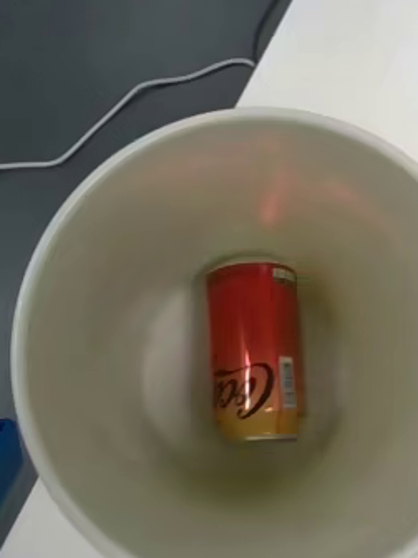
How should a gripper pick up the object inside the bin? Grasp gently across its sides, without crushing it
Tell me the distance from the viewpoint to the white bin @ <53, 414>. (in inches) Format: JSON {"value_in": 11.2}
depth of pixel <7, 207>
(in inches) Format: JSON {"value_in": 52.6}
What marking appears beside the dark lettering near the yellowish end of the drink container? A pale barcode label
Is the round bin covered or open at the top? The round bin is open at the top.
